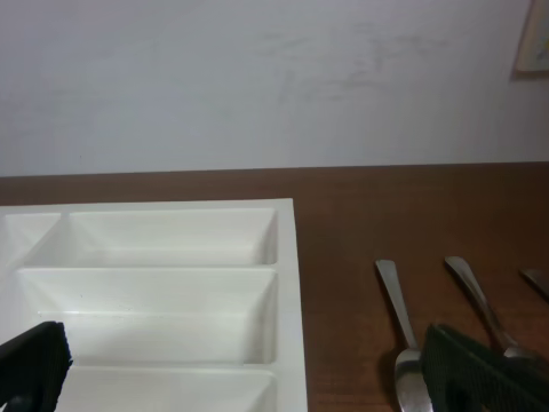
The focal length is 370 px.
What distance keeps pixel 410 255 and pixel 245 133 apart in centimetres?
32.0

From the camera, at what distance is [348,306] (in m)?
0.345

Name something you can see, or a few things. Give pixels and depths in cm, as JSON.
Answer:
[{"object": "white wall", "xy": [222, 80], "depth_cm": 56.0}]

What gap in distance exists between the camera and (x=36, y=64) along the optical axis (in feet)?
1.787

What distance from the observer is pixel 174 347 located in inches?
11.86

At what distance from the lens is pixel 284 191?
21.53 inches

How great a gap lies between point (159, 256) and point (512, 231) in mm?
402

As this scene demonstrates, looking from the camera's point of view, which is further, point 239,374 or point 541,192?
point 541,192

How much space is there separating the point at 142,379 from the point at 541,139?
65.5 cm

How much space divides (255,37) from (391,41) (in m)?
0.191

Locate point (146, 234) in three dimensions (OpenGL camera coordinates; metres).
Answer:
(-0.148, -0.032, -0.418)

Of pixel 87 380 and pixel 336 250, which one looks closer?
pixel 87 380

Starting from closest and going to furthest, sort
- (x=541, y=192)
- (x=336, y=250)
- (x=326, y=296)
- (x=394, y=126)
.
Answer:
(x=326, y=296)
(x=336, y=250)
(x=541, y=192)
(x=394, y=126)

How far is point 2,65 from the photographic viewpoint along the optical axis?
54.5cm

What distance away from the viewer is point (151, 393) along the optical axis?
0.231 meters

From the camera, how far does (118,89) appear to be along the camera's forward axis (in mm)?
566

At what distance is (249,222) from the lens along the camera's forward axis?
1.350 ft

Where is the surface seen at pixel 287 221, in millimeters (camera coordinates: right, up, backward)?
(13, -16, -378)
